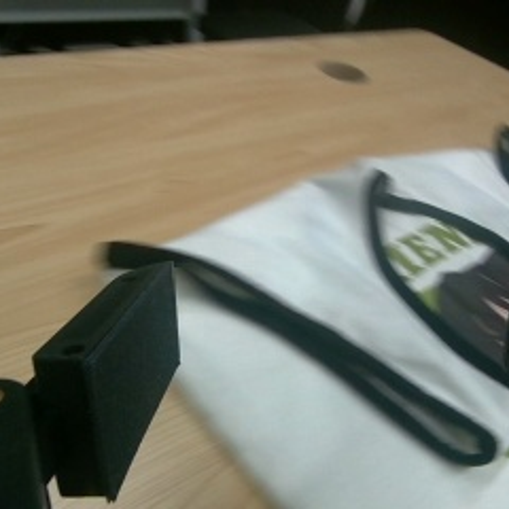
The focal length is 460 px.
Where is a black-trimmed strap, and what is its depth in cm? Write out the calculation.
Location: (429, 418)
Edge pixels: (125, 242), (495, 455)
Size in pixels = sqrt((495 - 125)^2 + (455 - 242)^2) = 427 px
Actual size: about 17.1 cm
Depth = focal length * actual size / size in pixels = 460 * 17.1 / 427 = 18.4 cm
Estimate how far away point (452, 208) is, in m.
0.303
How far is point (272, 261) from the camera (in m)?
0.225
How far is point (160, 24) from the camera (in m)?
1.986
